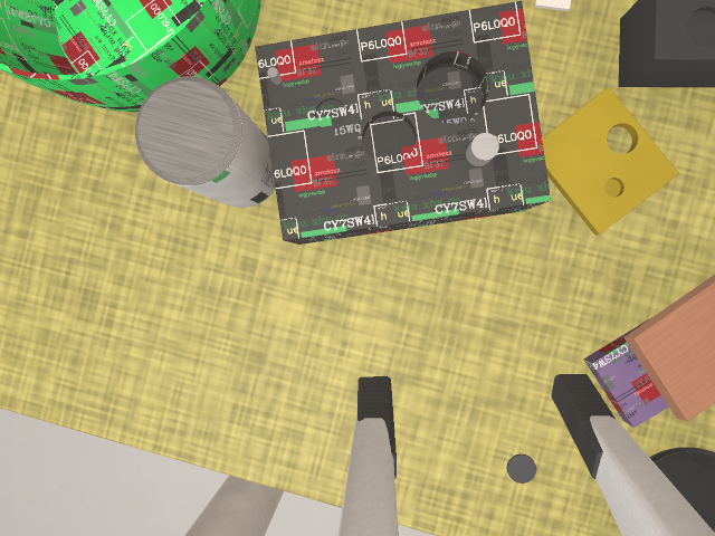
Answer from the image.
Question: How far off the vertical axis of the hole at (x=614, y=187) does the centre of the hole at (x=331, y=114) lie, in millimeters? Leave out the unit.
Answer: 224

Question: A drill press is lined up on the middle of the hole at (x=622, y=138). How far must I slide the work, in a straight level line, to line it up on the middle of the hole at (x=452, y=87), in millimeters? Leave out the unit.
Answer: 143

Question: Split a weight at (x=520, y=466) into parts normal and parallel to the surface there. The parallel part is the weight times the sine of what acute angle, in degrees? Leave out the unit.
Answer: 0

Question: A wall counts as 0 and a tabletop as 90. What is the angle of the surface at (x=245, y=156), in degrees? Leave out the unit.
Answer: 0

